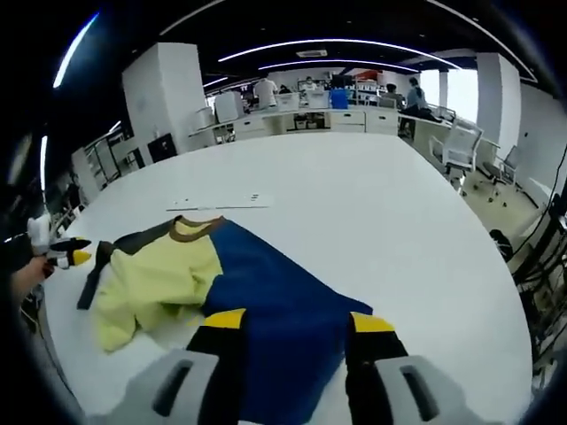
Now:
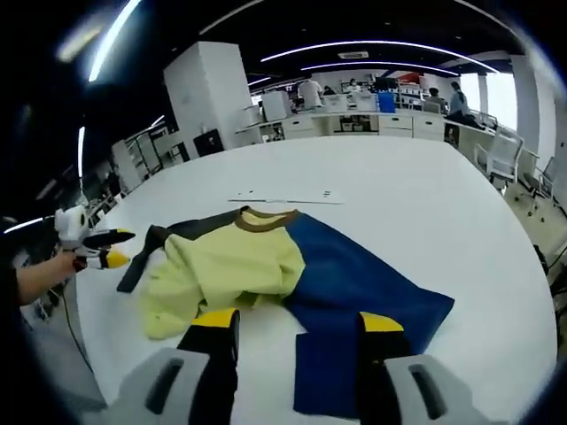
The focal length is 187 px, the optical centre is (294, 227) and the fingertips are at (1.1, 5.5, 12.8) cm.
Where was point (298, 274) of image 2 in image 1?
[209, 283]
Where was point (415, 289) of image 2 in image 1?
[331, 296]
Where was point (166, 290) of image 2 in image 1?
[112, 305]
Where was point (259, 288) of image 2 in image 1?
[175, 299]
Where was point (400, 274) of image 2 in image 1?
[317, 280]
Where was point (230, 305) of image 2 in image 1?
[154, 316]
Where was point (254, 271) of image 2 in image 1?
[173, 283]
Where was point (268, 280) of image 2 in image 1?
[183, 291]
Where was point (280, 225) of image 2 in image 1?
[205, 233]
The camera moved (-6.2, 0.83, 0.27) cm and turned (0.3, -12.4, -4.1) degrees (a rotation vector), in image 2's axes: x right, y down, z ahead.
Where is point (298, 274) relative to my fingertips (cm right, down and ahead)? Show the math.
In image 1: (209, 283)
Lens distortion: too large to triangulate
Depth by eye ≈ 20.0 cm
Right of the camera = (x - centre x) * depth / focal length = (298 - 294) * 20.0 / 187 = 0.4 cm
Down from the camera = (y - centre y) * depth / focal length = (274 - 227) * 20.0 / 187 = 5.0 cm
From the fingertips = (right, down, depth) - fingertips = (0.4, 5.0, 20.0) - (1.1, 5.5, 12.8) = (-0.7, -0.5, 7.2) cm
If I closed now, would that point be between the fingertips? no
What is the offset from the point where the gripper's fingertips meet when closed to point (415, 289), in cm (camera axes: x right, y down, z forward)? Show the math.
In image 1: (331, 296)
Lens distortion: too large to triangulate
Depth by eye ≈ 17.2 cm
Right of the camera ≈ 13.8 cm
Down from the camera ≈ 7.2 cm
From the fingertips = (right, down, depth) - fingertips = (13.8, 7.2, 17.2) - (1.1, 5.5, 12.8) = (12.7, 1.7, 4.4) cm
If I closed now, would that point be between the fingertips? no
